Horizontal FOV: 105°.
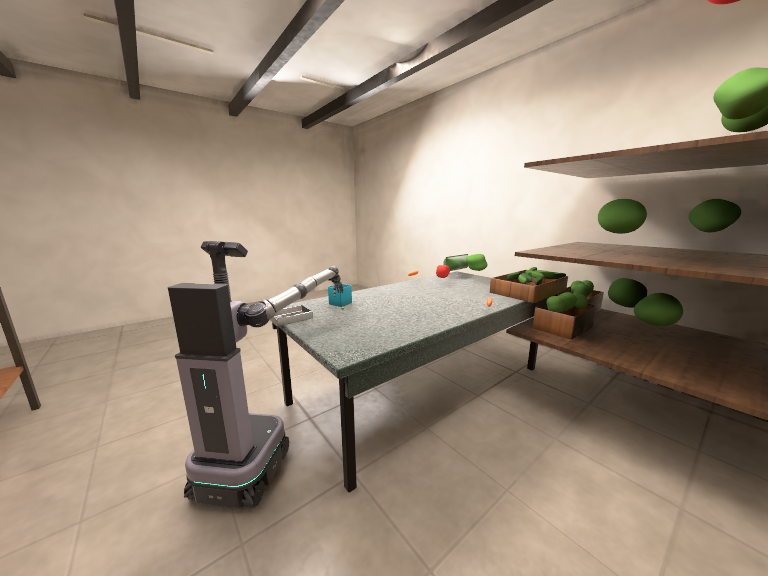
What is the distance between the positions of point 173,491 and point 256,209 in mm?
4003

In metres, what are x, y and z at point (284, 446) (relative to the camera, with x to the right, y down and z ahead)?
(-0.609, 0.969, 1.794)

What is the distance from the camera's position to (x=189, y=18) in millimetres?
2395

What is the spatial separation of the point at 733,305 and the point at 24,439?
5029 mm

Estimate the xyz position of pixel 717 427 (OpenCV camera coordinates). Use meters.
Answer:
(2.325, 0.972, 2.045)

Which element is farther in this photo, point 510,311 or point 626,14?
point 626,14

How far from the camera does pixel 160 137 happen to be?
12.528 ft

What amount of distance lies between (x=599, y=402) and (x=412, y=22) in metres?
3.458

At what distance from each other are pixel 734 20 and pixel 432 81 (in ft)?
8.178

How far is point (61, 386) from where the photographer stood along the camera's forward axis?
2.563m

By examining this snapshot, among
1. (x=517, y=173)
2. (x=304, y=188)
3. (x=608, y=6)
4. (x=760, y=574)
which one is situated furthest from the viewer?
(x=304, y=188)

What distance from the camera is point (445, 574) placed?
1223mm

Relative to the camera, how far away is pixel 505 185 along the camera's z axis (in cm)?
332.8

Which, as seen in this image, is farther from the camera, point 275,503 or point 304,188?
point 304,188

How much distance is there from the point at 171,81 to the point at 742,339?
19.781ft

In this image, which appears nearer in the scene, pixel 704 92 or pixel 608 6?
pixel 704 92

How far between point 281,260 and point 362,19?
11.743 feet

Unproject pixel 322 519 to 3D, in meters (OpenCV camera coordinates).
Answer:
(-0.303, 1.140, 1.444)

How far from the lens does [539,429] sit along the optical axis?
203.3 cm

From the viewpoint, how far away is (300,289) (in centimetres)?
167.1

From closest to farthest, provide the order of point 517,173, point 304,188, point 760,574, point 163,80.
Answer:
point 760,574 < point 517,173 < point 163,80 < point 304,188

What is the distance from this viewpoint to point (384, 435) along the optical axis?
78.16 inches

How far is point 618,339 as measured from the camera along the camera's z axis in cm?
208.4
